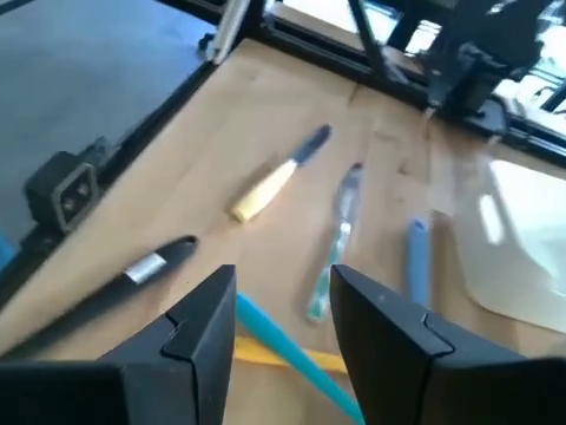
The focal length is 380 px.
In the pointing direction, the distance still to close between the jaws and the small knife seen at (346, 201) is 0.301 m.
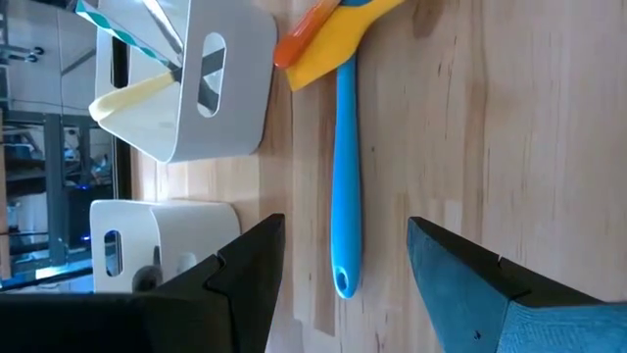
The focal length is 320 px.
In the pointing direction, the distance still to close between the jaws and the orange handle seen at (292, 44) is 0.136 m.
